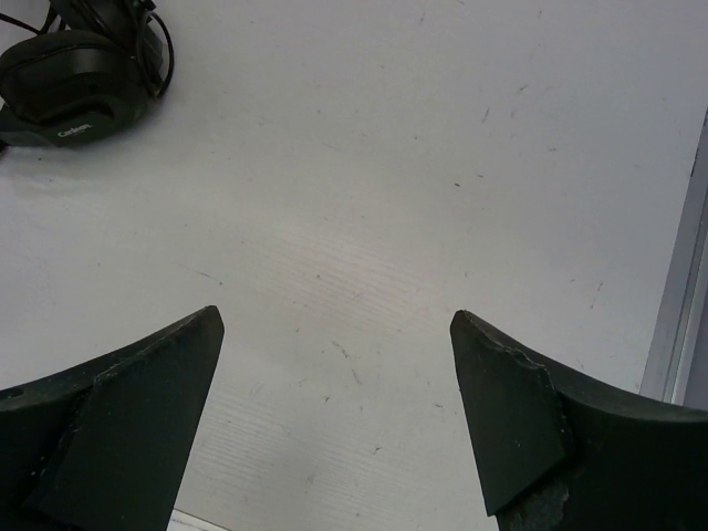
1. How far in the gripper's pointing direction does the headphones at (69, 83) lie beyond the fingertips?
18.2 centimeters.
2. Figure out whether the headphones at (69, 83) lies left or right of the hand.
Left.
